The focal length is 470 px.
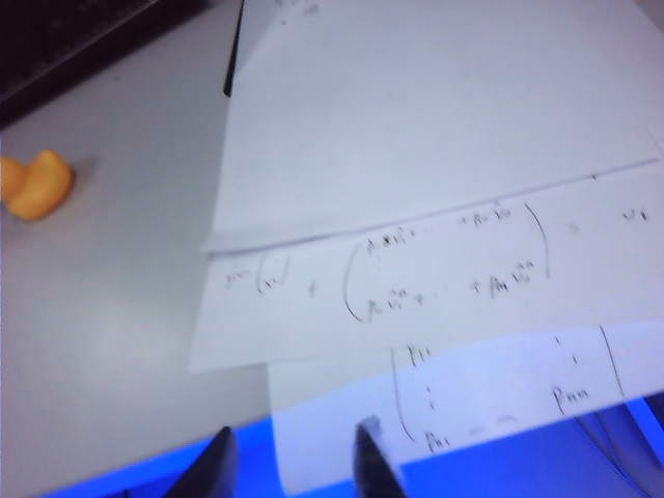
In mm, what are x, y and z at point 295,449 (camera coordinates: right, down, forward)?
(-16, 77, 180)

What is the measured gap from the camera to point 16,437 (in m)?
0.227

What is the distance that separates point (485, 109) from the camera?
24.6 cm

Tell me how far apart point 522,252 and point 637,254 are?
1.59 inches

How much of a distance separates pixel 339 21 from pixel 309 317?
232 mm

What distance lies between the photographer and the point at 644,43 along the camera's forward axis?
0.774 ft

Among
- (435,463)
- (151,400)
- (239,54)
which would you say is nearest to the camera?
(435,463)

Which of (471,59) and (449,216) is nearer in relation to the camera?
(449,216)

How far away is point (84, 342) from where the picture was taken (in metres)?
0.247

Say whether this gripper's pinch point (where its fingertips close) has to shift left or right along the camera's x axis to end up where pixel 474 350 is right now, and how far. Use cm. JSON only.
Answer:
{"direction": "right", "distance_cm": 6.1}

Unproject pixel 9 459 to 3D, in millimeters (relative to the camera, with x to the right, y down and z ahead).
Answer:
(-154, 100, 221)

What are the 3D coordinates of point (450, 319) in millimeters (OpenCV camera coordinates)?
(45, 29, 189)

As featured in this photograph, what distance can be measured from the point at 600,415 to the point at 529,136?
0.130 m

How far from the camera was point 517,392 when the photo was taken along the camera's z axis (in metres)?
0.166

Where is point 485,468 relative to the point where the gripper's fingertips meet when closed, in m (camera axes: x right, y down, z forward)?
(0.058, 0.037, 0.064)

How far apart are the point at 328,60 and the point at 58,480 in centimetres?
27.8

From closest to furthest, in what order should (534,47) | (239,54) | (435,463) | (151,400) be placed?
1. (435,463)
2. (151,400)
3. (534,47)
4. (239,54)

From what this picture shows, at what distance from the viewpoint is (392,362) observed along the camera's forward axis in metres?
0.187

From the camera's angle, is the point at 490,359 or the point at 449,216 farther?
the point at 449,216

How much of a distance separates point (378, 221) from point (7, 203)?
251 millimetres

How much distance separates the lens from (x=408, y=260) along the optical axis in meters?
0.210

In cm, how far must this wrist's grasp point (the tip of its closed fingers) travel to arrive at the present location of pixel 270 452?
9.8

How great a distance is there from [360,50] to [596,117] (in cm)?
15.5

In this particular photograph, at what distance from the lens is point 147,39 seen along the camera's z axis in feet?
1.393

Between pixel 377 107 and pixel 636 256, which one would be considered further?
pixel 377 107

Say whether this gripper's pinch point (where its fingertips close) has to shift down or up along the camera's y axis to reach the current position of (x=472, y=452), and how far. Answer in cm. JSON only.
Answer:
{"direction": "down", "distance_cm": 3.3}

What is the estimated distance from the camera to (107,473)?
20.1cm
